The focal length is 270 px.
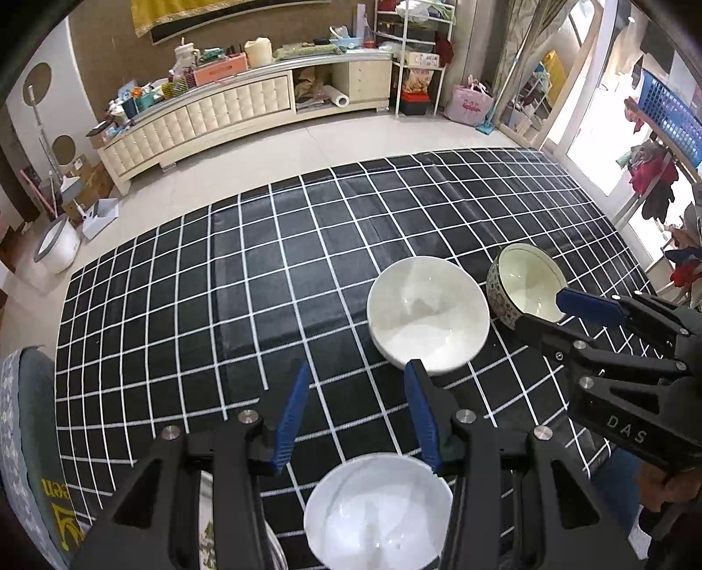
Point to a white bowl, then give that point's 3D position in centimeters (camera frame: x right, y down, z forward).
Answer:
(428,314), at (7.6, 2.0, 26.8)

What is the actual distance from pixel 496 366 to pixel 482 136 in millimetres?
1661

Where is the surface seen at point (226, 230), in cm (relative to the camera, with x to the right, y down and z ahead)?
(-17.5, -8.8, 33.3)

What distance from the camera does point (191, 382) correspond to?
23.3cm

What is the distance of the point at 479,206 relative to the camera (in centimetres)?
36.6

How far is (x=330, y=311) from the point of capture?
10.97 inches

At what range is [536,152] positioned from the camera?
0.485 m

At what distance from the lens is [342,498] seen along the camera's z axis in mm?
169

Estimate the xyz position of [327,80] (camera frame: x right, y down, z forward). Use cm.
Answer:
(-16.1, -133.5, 128.0)

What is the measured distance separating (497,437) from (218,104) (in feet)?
4.951

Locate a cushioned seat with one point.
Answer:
[26, 438]

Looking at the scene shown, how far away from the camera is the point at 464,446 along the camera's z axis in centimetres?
6.5

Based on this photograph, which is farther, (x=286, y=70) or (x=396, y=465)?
(x=286, y=70)

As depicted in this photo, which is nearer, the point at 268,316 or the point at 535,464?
the point at 535,464

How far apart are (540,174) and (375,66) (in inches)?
48.70

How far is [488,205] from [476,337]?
25.7 centimetres

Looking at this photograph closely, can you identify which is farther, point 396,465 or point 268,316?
point 268,316

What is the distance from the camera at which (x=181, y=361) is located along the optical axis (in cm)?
24.4

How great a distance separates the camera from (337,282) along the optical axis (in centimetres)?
29.5
